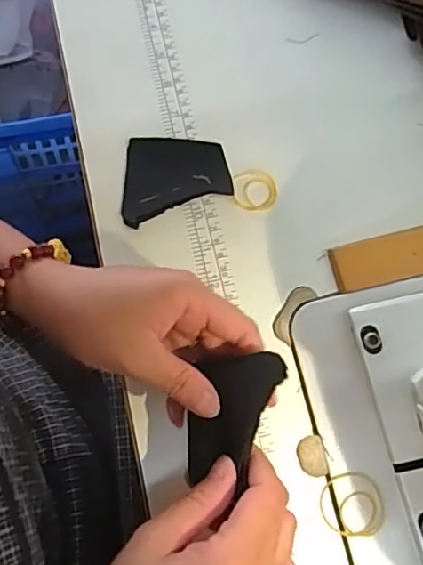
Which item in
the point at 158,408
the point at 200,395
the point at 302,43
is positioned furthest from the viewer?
the point at 302,43

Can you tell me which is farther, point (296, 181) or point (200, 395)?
point (296, 181)

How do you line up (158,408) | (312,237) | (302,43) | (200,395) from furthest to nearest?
1. (302,43)
2. (312,237)
3. (158,408)
4. (200,395)

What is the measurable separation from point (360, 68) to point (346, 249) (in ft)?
0.49

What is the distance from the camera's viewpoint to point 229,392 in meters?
0.31

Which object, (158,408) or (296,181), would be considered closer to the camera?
(158,408)

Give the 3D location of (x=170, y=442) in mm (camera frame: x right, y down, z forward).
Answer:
(-25, 98, 351)

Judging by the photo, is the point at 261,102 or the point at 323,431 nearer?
the point at 323,431

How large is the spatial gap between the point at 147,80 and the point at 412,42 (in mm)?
208

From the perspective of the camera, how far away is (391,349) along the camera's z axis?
364 millimetres

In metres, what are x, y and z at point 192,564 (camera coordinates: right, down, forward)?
(-0.009, 0.127, 0.258)

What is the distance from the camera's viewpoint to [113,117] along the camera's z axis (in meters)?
0.41

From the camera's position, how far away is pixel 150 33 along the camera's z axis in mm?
433

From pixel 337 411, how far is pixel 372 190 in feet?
0.52

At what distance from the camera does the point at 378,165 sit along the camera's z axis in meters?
0.42

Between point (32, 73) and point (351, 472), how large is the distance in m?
0.68

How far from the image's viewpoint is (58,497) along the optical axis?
0.40 metres

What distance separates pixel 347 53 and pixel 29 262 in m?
0.29

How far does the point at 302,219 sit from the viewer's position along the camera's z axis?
1.309 feet

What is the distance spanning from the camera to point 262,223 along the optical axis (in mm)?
396

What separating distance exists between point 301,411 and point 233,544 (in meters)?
0.12

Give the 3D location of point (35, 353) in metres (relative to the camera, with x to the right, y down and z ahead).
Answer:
(-0.157, 0.063, 0.502)

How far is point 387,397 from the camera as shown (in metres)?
0.36
